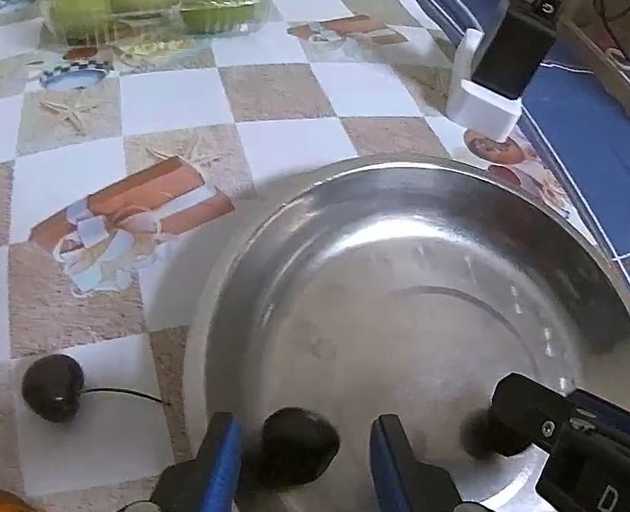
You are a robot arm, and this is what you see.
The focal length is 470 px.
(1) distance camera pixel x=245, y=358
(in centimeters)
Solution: approx. 18.4 centimeters
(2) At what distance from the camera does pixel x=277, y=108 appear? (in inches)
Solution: approx. 11.2 inches
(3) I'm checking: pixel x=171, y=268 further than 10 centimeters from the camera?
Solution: yes
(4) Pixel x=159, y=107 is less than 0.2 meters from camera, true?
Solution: no
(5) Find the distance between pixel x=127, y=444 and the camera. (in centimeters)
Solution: approx. 16.4 centimeters
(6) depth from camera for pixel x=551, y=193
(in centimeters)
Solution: approx. 29.8 centimeters
